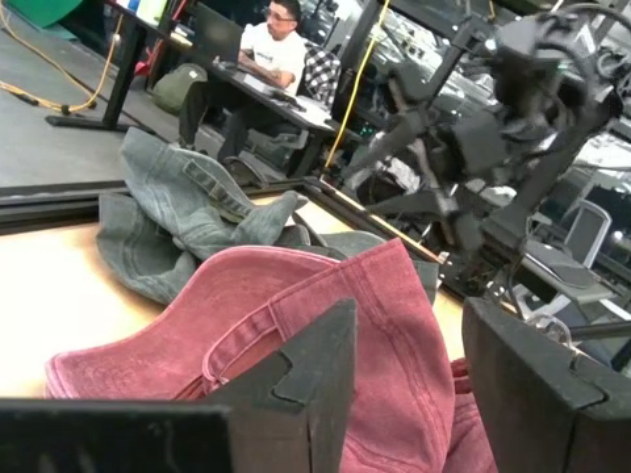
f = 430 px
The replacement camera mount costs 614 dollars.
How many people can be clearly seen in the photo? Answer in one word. One
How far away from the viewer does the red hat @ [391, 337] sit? Approx. 25.2 centimetres.
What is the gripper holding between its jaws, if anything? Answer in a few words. Nothing gripped; the jaws are open
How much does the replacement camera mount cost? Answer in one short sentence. The replacement camera mount costs 614 dollars.
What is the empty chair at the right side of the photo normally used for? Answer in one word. Sitting
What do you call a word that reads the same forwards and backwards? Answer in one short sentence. It is called a palindrome.
